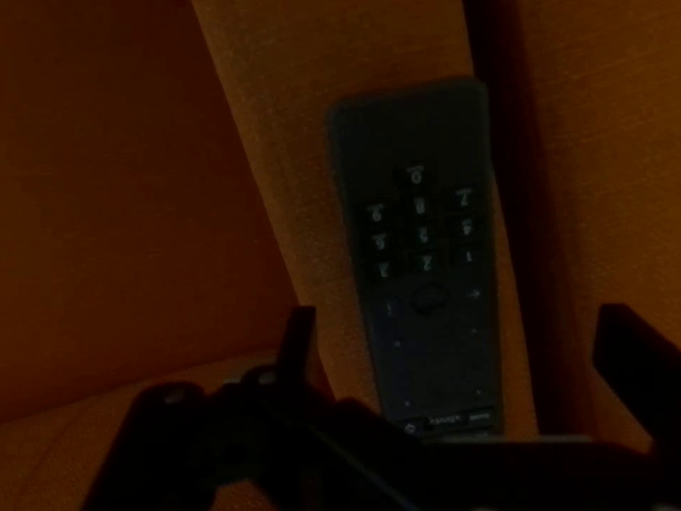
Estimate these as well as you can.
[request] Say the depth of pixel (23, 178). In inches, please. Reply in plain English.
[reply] Pixel (23, 178) has a depth from the camera of 13.9 inches.
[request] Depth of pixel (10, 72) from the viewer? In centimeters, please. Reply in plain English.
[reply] Pixel (10, 72) sits 33.3 centimeters from the camera.
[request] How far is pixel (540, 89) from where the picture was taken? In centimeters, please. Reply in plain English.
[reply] From the lens, pixel (540, 89) is about 17.9 centimeters away.
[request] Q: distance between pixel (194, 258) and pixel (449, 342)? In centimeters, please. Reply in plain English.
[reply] The Euclidean distance from pixel (194, 258) to pixel (449, 342) measures 25.2 centimeters.
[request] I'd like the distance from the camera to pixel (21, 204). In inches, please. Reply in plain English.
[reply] The range from the camera to pixel (21, 204) is 14.1 inches.
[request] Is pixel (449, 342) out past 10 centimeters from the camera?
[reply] yes
